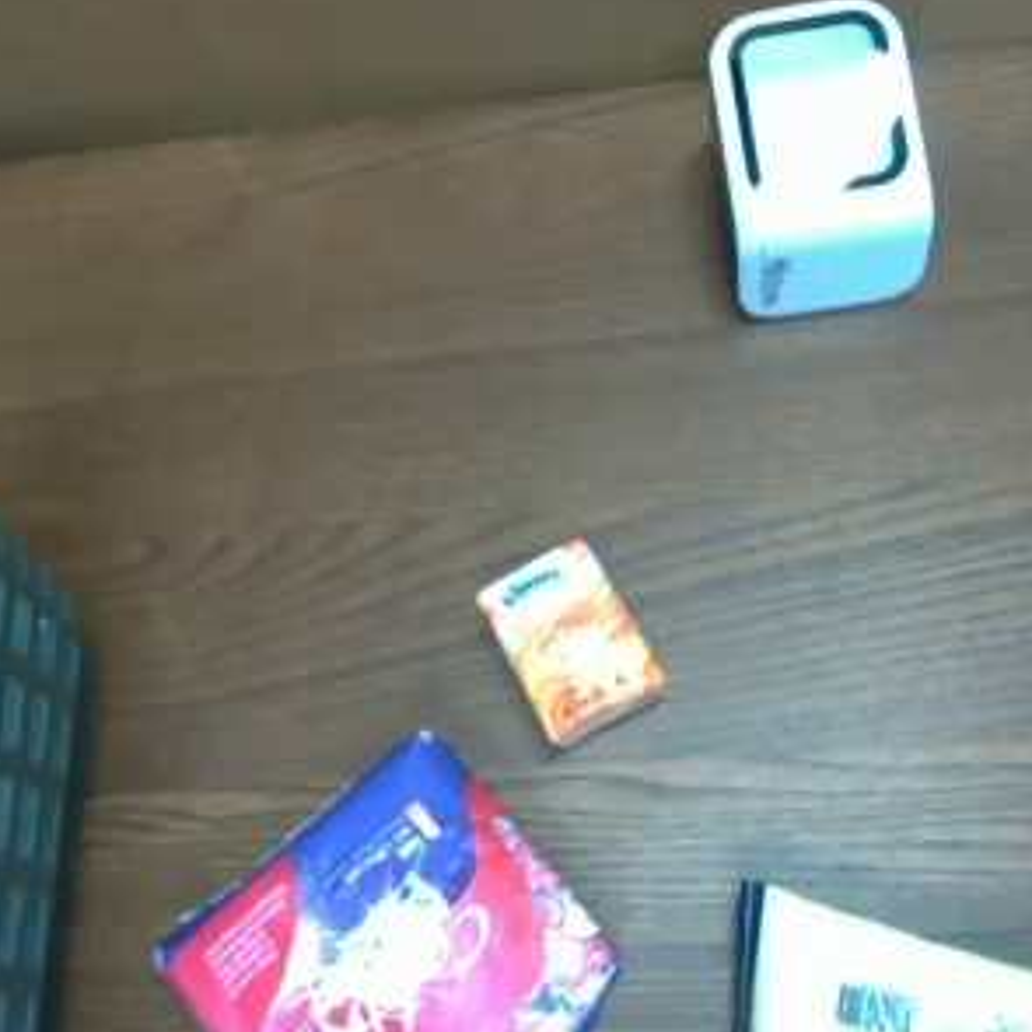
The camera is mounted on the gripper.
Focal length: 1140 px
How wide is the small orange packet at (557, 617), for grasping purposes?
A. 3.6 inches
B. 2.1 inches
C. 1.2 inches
B. 2.1 inches
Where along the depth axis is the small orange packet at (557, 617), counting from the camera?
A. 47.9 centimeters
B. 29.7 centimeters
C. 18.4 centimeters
A. 47.9 centimeters
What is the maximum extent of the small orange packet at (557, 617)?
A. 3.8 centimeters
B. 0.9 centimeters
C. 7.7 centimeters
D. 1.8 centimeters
C. 7.7 centimeters
